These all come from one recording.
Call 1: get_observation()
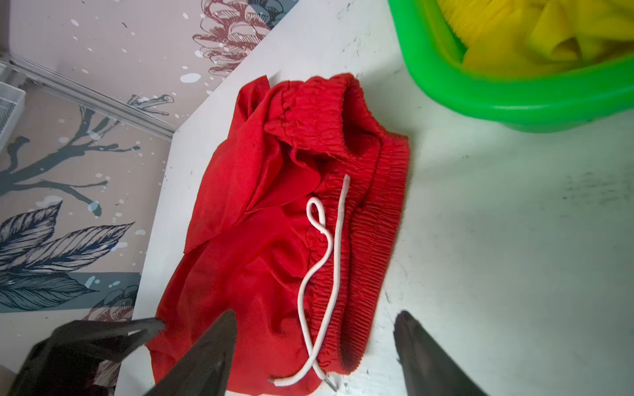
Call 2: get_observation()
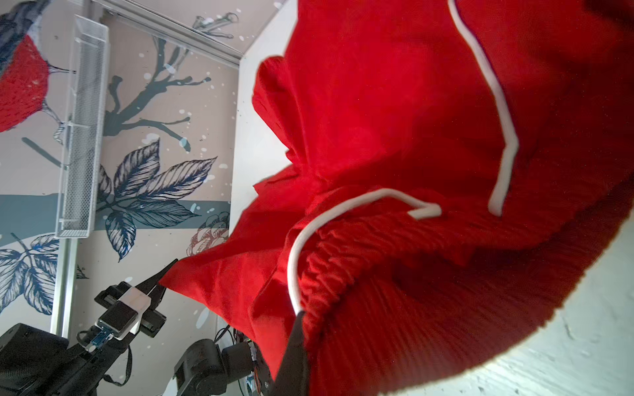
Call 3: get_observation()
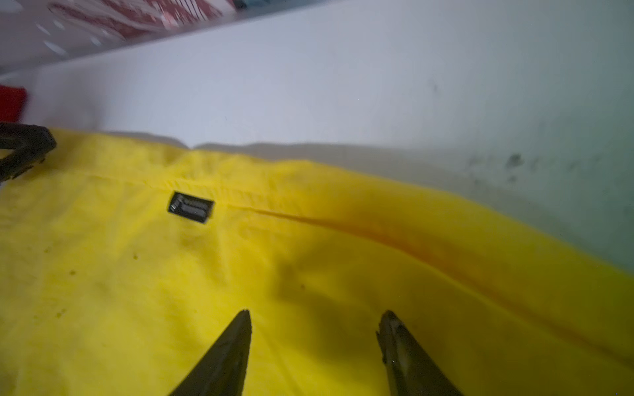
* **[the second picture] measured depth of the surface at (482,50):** 6.8 inches
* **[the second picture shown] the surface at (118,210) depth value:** 23.8 inches
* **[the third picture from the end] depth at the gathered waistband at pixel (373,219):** 7.9 inches
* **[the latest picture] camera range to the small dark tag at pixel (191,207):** 5.6 inches
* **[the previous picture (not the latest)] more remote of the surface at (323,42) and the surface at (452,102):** The surface at (323,42)
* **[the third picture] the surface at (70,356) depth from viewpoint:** 5.4 inches
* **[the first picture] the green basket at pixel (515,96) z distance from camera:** 3.5 inches
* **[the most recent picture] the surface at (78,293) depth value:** 5.9 inches
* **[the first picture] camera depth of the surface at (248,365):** 9.3 inches
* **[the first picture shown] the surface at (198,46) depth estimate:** 21.5 inches
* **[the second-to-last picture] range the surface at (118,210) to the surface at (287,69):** 24.1 inches
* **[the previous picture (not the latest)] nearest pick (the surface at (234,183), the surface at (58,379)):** The surface at (58,379)
